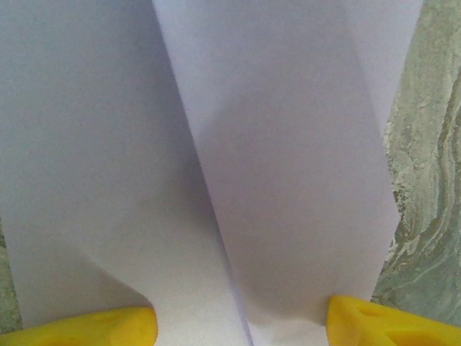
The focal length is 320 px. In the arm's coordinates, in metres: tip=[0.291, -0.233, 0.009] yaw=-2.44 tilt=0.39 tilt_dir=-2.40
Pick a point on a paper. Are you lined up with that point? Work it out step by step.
Paper: at (232, 162)
Spot straight below the gripper: (232, 314)
Offset right in the picture: about 0.000 m
Offset up in the picture: about 0.048 m
Picture right, in the arm's axes = (cos(yaw), sin(yaw)) = (cos(-2.44), sin(-2.44)) = (-0.764, -0.645)
Picture up, in the arm's axes = (-sin(yaw), cos(yaw)) = (0.645, -0.764)
Move = offset right * picture right + offset up * picture up = 0.000 * (-0.764, -0.645) + 0.048 * (0.645, -0.764) = (0.031, -0.037) m
Goal = tip + move = (0.291, -0.233) + (0.031, -0.037) = (0.322, -0.270) m
Distance to move = sqrt(0.031^2 + (-0.037)^2) = 0.048 m
Lined up (within 0.02 m)? 0.048 >= 0.02, so no
